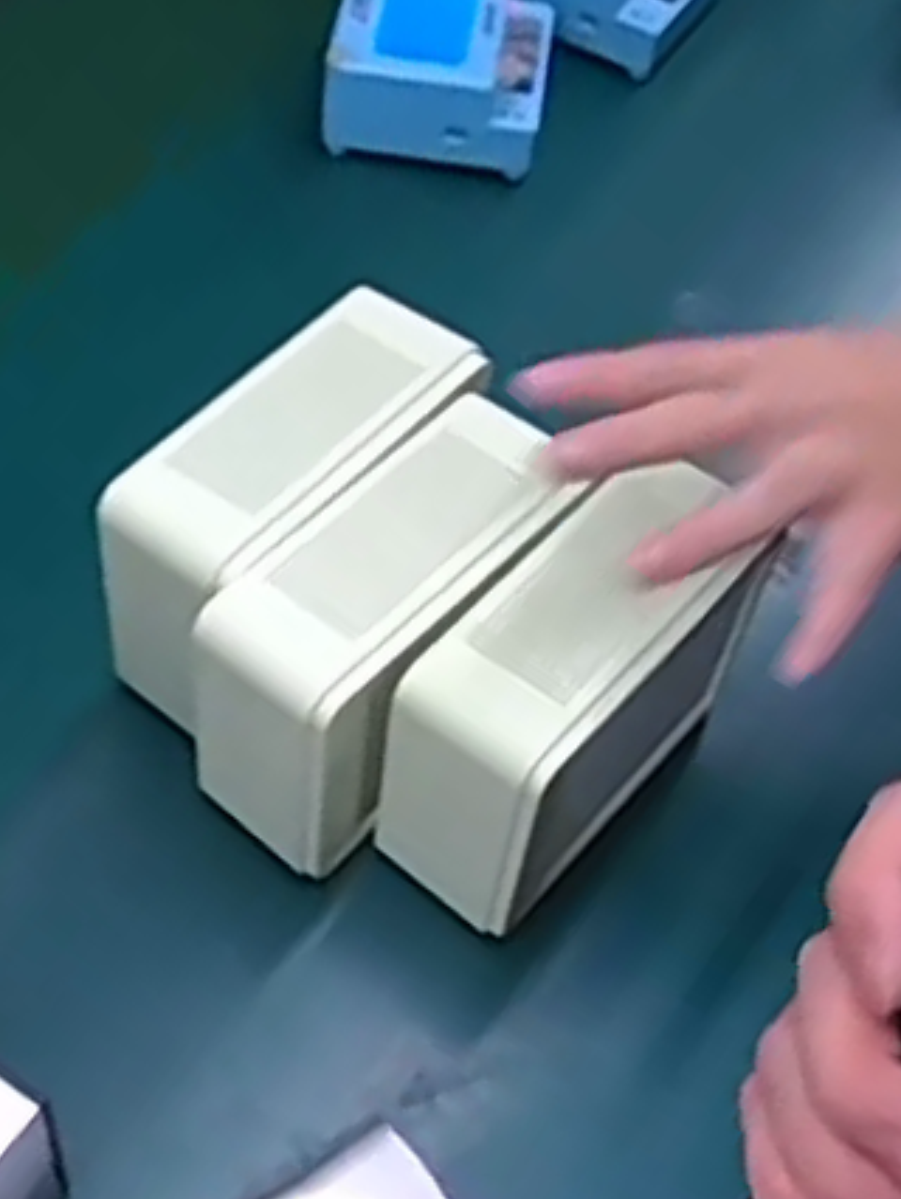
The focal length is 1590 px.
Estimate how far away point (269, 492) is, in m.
0.51
